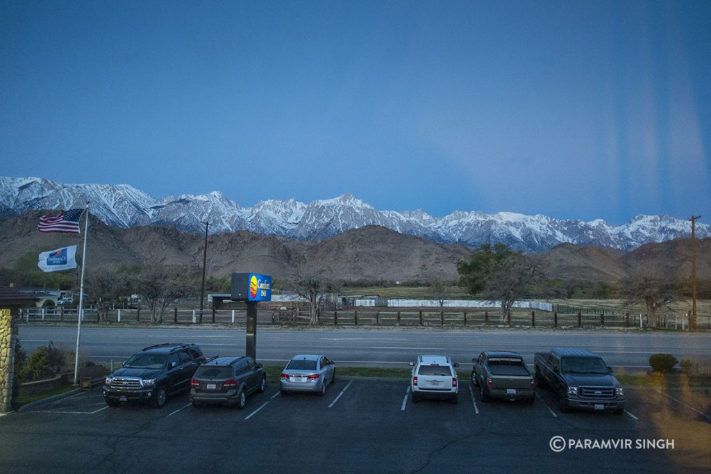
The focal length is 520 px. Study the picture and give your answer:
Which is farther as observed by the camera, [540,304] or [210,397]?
[540,304]

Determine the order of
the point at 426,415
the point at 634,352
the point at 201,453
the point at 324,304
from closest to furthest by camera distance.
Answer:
the point at 201,453 < the point at 426,415 < the point at 634,352 < the point at 324,304

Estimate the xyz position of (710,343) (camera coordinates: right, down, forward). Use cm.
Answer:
(2343, 703, 3431)

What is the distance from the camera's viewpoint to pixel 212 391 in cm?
1566

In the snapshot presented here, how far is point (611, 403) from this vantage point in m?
15.0

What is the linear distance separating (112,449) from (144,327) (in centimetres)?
3307

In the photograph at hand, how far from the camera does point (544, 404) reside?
16719 millimetres

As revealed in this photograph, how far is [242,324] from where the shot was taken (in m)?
45.0

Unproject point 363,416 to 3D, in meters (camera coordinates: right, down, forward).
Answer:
(0.24, 5.35, 15.50)

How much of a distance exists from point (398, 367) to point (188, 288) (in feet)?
99.3

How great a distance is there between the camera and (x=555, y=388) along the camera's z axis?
16859 millimetres

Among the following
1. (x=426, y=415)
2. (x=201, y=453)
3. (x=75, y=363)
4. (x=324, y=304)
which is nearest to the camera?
(x=201, y=453)

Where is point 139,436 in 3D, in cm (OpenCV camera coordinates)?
(-565, 520, 1359)

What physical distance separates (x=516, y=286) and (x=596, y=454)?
35458mm

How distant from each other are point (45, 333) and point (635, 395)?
38728 millimetres

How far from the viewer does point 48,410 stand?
53.4 ft

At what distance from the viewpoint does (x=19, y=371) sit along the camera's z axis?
19047mm

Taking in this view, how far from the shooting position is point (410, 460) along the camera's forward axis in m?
11.7

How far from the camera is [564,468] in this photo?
1125 cm

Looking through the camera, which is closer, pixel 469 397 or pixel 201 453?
pixel 201 453

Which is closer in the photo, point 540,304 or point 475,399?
point 475,399

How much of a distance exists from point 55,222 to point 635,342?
34.1 m

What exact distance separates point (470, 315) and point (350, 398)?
38.3m
